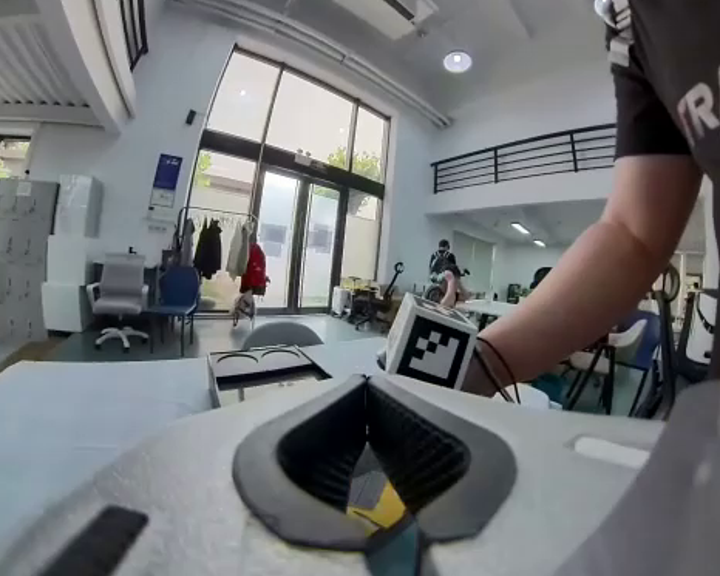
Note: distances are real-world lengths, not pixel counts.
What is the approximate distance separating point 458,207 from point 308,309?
355.2 centimetres

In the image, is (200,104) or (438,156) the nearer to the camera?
(200,104)

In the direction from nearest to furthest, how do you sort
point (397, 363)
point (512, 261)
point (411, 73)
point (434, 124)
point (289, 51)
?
point (397, 363) < point (289, 51) < point (411, 73) < point (434, 124) < point (512, 261)

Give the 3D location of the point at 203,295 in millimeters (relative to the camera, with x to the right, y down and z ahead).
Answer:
(-2229, 150, 2995)

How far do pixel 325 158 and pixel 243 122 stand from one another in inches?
57.96

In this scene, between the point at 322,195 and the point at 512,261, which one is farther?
the point at 512,261

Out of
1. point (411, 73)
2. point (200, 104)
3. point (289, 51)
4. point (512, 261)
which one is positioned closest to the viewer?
point (200, 104)

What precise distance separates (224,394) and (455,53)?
204.11 inches

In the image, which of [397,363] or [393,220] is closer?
[397,363]

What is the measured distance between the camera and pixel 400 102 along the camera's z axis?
161.26 inches

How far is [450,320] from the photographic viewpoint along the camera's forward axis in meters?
0.189

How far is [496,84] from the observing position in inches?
131.33

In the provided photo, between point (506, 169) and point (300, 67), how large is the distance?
13.842ft

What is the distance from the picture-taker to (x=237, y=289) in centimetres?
324.4

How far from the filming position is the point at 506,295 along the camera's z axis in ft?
19.762

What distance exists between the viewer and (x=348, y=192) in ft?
13.278

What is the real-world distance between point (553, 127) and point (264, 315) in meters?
5.846

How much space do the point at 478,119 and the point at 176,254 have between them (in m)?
5.854

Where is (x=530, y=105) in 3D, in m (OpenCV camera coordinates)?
(3.210, -3.332, 2.962)

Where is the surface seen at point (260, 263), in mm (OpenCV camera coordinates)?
(-1304, -308, 2911)

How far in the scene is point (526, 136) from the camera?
10.370ft

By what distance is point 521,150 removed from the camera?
3.269 meters

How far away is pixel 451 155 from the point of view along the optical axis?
14.584 feet
